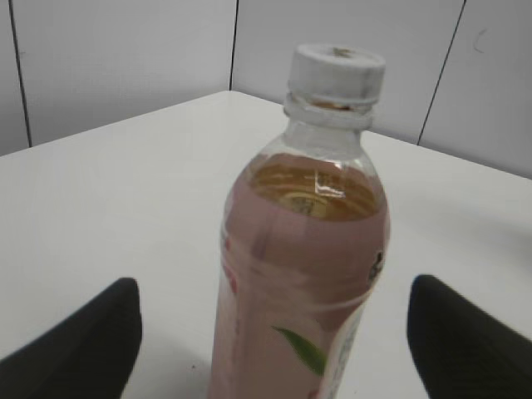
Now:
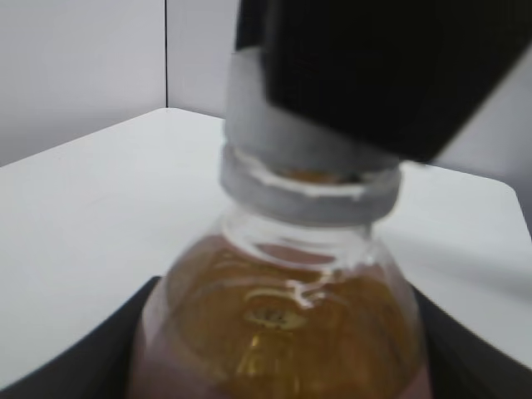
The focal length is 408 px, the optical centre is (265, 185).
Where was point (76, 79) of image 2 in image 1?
[157, 59]
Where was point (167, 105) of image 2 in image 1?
[230, 89]
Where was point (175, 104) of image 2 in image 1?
[237, 88]
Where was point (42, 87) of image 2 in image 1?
[130, 64]
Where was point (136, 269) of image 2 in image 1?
[200, 215]
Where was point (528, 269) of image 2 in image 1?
out of view
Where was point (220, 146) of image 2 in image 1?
[274, 127]
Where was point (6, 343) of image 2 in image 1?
[106, 251]
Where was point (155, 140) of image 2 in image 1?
[219, 118]
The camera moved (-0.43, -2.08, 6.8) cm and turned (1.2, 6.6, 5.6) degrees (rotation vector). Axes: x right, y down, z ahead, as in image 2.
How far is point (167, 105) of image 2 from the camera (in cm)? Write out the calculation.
Match in image 1: (230, 89)
Lens distortion: small
Corrected for the turn = (230, 89) rotated by (-1.2, -6.6, -5.6) degrees = (173, 103)
Shift in x = 173 − 167 = 6 px, too small to triangulate
Estimated depth ≈ 76.7 cm
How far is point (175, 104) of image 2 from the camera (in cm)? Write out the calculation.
Match in image 1: (237, 88)
Lens distortion: small
Corrected for the turn = (237, 88) rotated by (-1.2, -6.6, -5.6) degrees = (180, 101)
Shift in x = 180 − 175 = 5 px, too small to triangulate
Estimated depth ≈ 75.4 cm
